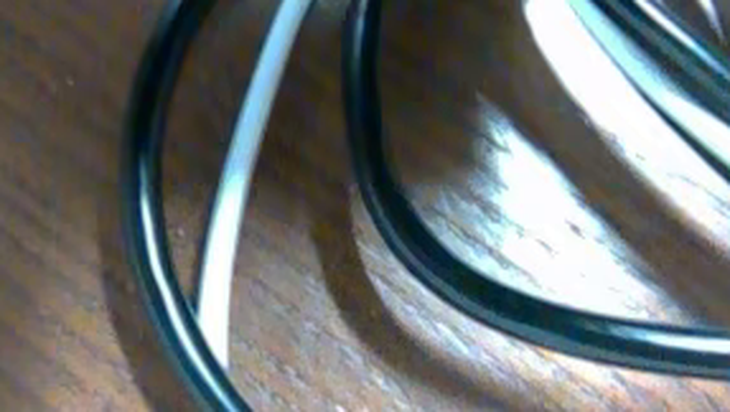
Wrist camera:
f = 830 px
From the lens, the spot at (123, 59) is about 9.6 cm away.
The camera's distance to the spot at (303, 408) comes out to 9.3 cm.
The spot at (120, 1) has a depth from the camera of 9.7 cm.
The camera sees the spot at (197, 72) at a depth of 9.7 cm.
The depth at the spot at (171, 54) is 9.4 cm.
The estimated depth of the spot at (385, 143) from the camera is 9.8 cm.
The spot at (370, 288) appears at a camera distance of 9.6 cm.
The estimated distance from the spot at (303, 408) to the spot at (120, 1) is 5.3 cm.
